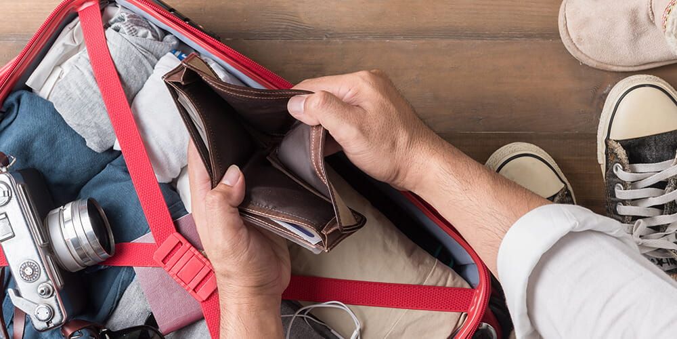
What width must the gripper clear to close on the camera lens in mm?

About 59 millimeters.

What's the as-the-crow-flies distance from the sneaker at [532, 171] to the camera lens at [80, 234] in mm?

About 485 millimeters.

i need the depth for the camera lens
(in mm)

About 587 millimeters.

